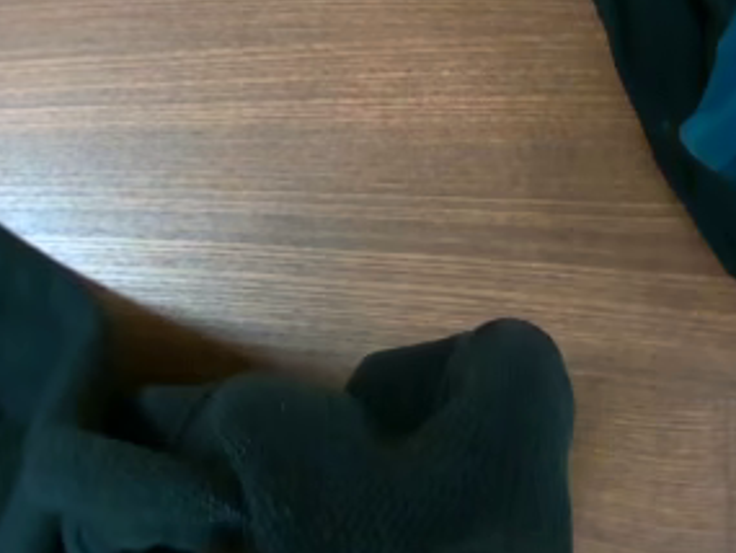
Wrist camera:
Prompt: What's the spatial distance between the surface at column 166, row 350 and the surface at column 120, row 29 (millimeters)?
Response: ~159 millimetres

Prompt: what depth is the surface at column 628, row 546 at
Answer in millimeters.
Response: ~312 millimetres

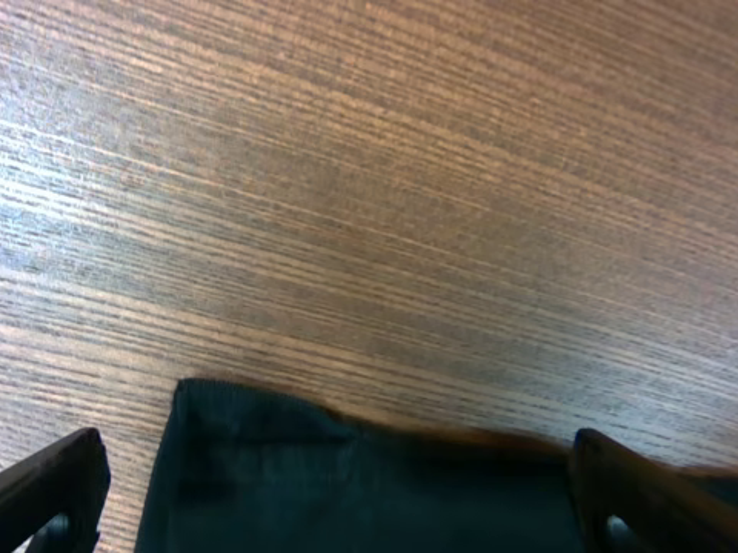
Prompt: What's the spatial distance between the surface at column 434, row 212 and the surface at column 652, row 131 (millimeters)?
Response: ~77 millimetres

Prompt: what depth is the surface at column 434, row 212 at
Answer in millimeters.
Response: ~145 millimetres

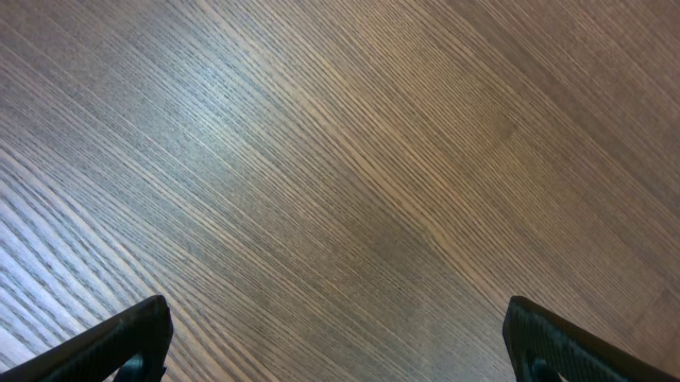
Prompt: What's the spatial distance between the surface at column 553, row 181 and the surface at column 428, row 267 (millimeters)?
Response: ~107 millimetres

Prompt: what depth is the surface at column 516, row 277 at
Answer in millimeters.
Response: ~229 millimetres

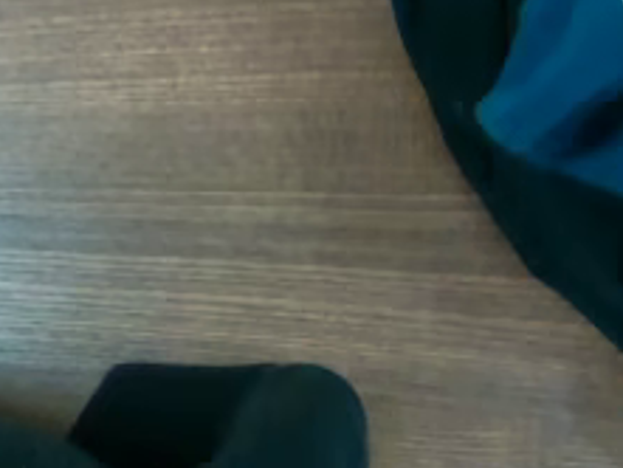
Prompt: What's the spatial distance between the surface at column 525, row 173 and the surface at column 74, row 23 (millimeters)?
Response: ~172 millimetres

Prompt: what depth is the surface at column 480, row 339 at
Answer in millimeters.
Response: ~317 millimetres

